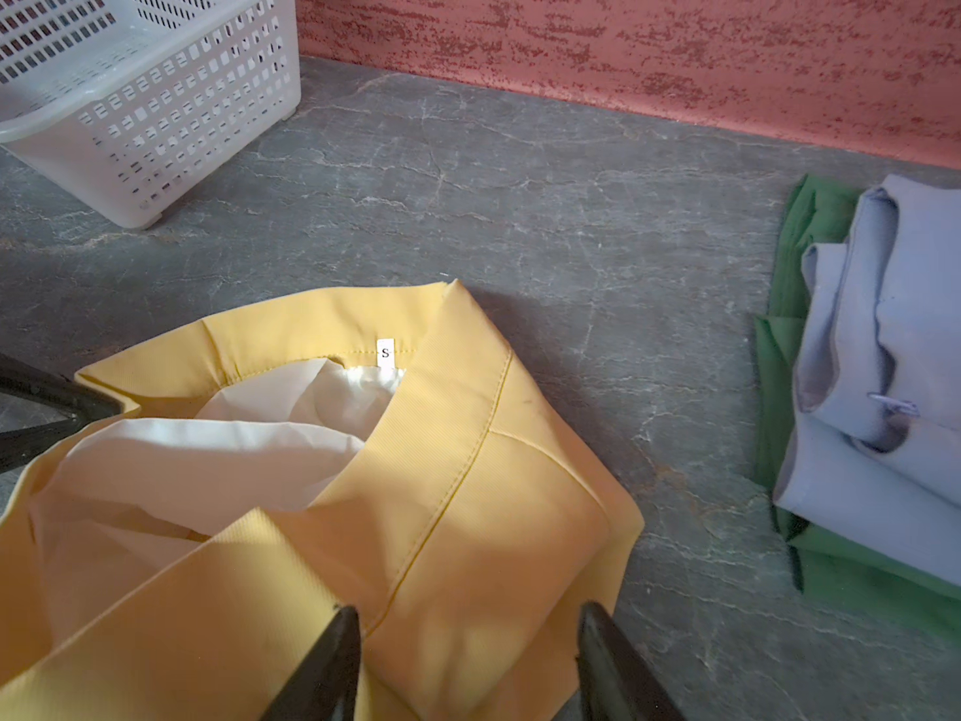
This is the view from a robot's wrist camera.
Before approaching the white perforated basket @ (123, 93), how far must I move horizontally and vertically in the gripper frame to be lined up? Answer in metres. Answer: Left: 0.217 m, then up: 0.117 m.
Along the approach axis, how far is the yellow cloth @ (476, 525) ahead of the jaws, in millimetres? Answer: 46 mm.
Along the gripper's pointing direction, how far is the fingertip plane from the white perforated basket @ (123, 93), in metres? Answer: 0.259 m.
